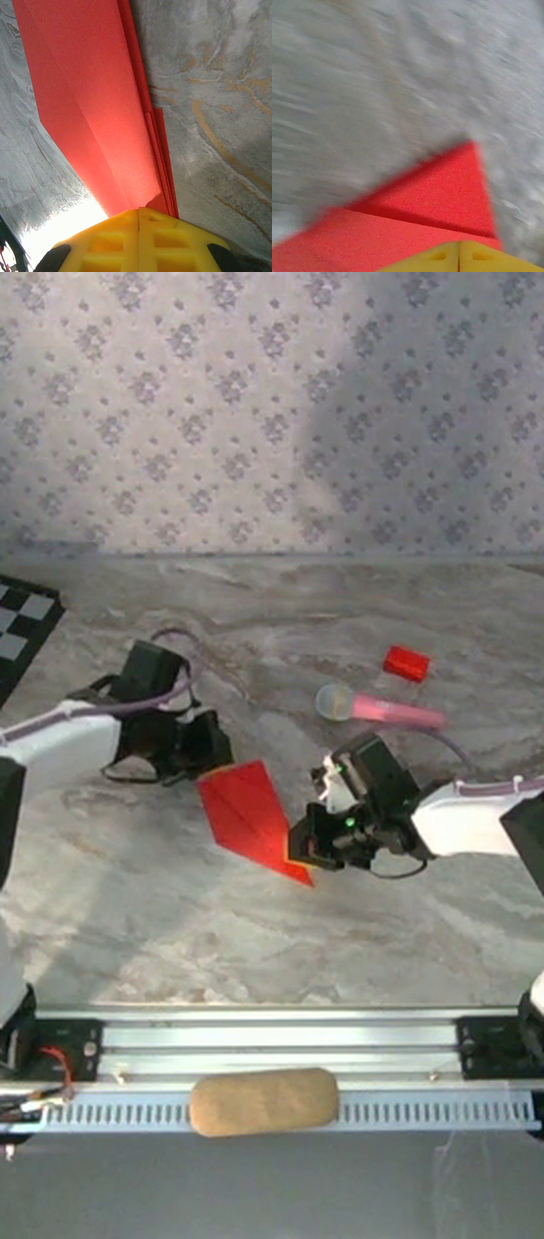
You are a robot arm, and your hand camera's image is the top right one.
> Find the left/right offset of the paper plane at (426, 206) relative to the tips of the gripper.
left by 1.3 centimetres
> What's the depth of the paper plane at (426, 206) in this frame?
~13.4 centimetres
